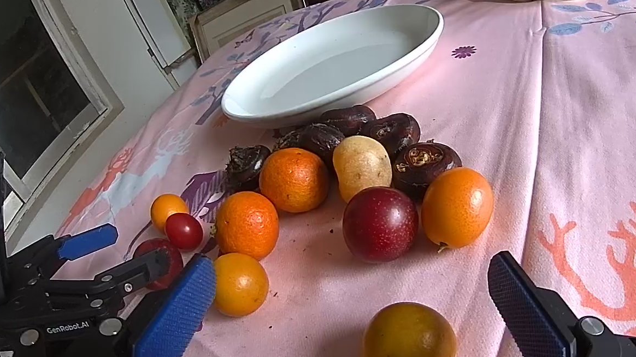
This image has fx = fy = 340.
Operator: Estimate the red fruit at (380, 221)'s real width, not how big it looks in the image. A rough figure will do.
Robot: About 4cm.
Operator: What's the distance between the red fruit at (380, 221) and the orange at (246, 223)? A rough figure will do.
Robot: About 8cm.
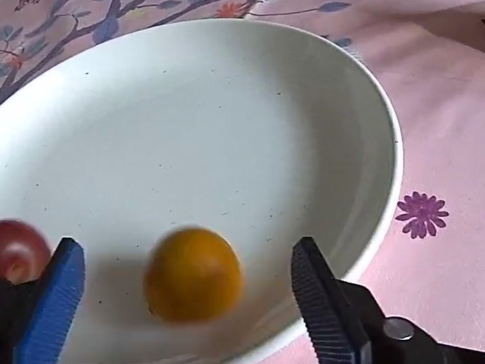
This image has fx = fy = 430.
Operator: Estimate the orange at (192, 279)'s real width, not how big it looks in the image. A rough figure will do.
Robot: About 4cm.
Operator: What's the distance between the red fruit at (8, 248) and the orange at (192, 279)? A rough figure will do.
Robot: About 8cm.
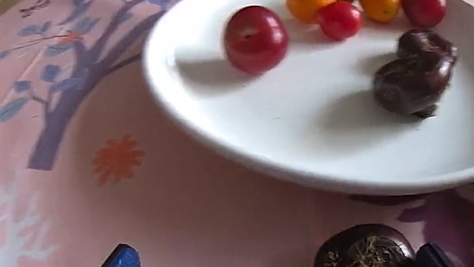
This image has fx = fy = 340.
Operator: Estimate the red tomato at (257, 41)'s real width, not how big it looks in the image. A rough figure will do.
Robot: About 4cm.
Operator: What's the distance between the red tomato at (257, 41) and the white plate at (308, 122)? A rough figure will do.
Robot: About 5cm.
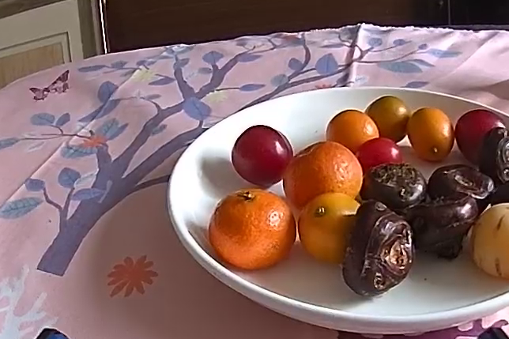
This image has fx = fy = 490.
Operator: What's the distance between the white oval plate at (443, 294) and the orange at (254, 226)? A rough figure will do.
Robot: About 10cm.
